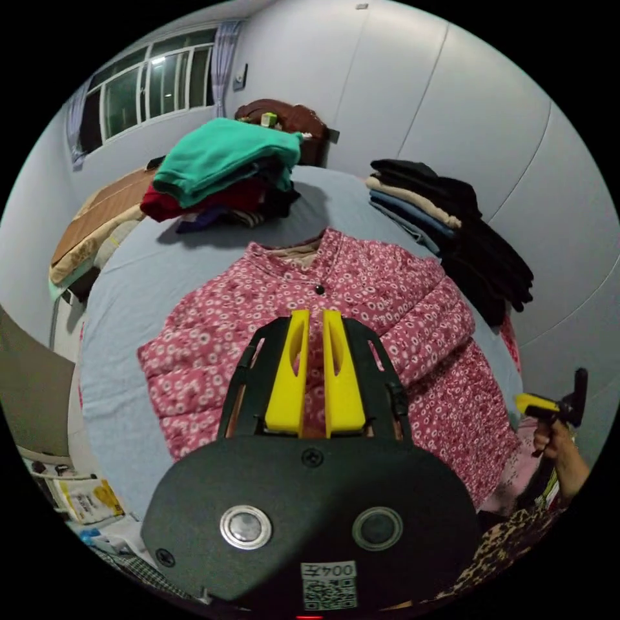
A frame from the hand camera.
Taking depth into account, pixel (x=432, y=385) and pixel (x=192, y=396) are 36 cm apart.
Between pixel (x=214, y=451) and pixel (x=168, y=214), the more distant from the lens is pixel (x=168, y=214).
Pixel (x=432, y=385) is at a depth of 27 cm.
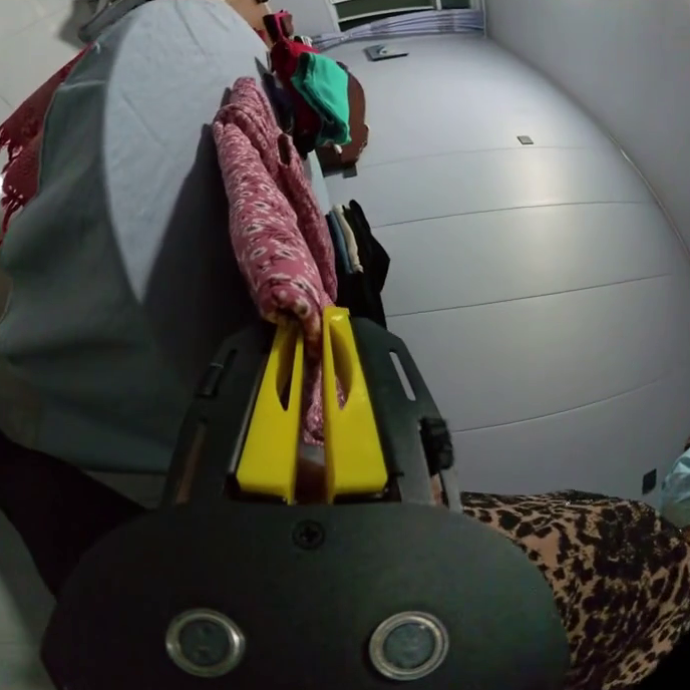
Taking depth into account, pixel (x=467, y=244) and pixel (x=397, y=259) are 43 cm apart.
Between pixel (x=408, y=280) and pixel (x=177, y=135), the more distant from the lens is pixel (x=408, y=280).
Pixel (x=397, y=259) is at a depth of 159 cm.
